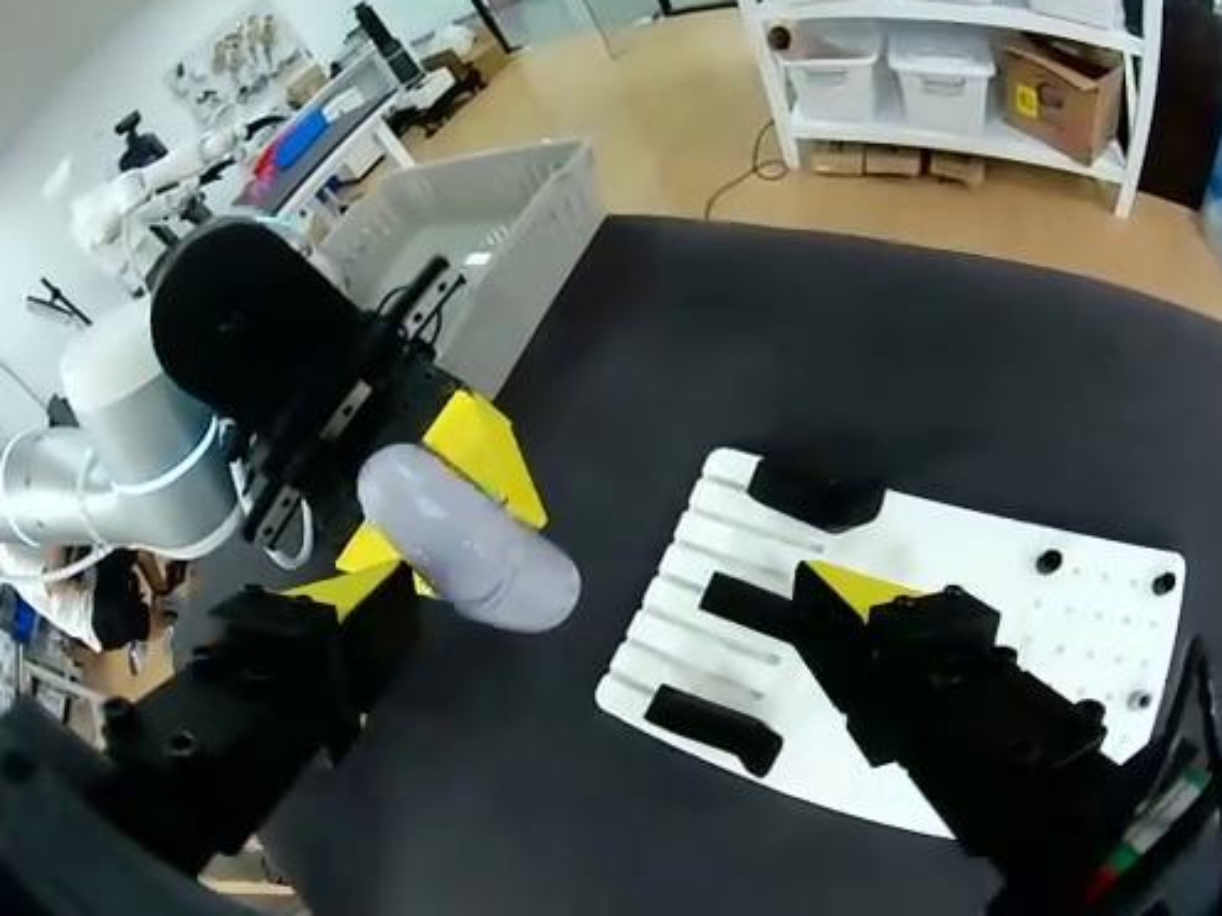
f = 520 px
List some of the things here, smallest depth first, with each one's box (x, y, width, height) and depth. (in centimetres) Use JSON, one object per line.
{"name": "gray plastic crate", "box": [321, 141, 284, 257], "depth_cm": 36.7}
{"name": "white storage bin", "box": [889, 27, 106, 109], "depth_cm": 100.3}
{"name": "white metal shelf", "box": [790, 106, 336, 77], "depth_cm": 106.8}
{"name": "white storage bin", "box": [780, 22, 104, 99], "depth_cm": 120.0}
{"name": "cardboard box", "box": [928, 151, 57, 37], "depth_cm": 123.3}
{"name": "cardboard box", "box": [864, 146, 59, 32], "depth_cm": 134.0}
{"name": "cardboard box", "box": [807, 141, 60, 34], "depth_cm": 147.5}
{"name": "cardboard box", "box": [286, 64, 42, 47], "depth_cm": 282.6}
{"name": "cardboard box", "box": [422, 25, 91, 61], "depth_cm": 321.8}

